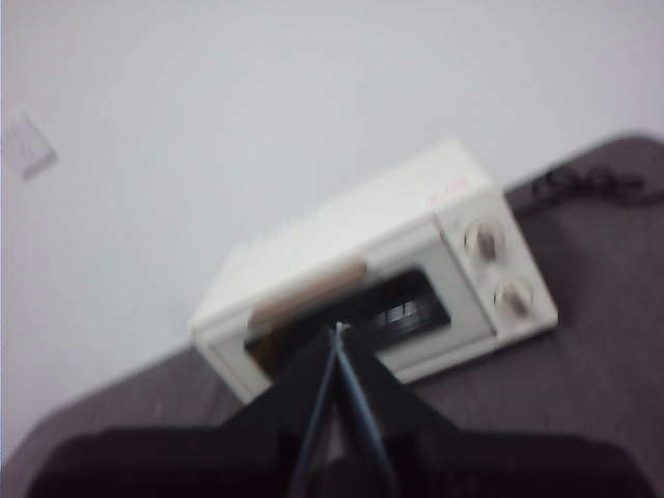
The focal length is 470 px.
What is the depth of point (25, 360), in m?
1.009
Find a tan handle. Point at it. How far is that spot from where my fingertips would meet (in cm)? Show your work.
Where the fingertips would meet: pixel (339, 337), depth ≈ 13.4 cm
Tan handle: pixel (312, 291), depth ≈ 46.3 cm
Forward = object depth - fingertip depth = 46.3 - 13.4 = 32.9 cm
Right of the fingertips ≈ -2.7 cm
Down from the fingertips ≈ 1.7 cm
Straight-line distance = sqrt(forward^2 + right^2 + down^2) = sqrt(32.9^2 + (-2.7)^2 + 1.7^2) = 33.1 cm
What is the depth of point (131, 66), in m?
0.771
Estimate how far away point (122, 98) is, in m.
0.790
